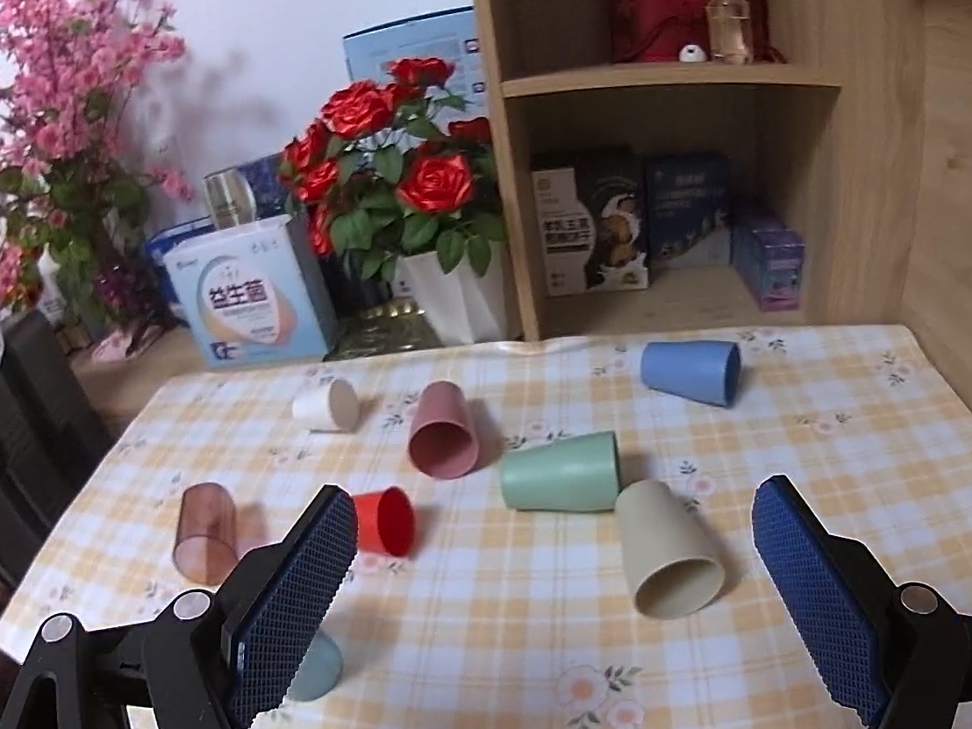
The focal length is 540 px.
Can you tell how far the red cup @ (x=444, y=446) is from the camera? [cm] The red cup @ (x=444, y=446) appears at a camera distance of 57.4 cm.
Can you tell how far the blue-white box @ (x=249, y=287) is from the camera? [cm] The blue-white box @ (x=249, y=287) appears at a camera distance of 79.1 cm.
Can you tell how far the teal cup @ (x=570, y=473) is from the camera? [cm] The teal cup @ (x=570, y=473) appears at a camera distance of 46.0 cm.
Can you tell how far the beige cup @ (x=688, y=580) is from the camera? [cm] The beige cup @ (x=688, y=580) appears at a camera distance of 39.4 cm.
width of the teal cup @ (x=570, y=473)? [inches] To fit around the teal cup @ (x=570, y=473), the fingers should spread 2.5 in.
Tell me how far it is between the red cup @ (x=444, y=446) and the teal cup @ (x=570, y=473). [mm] The actual distance between the red cup @ (x=444, y=446) and the teal cup @ (x=570, y=473) is close to 174 mm.
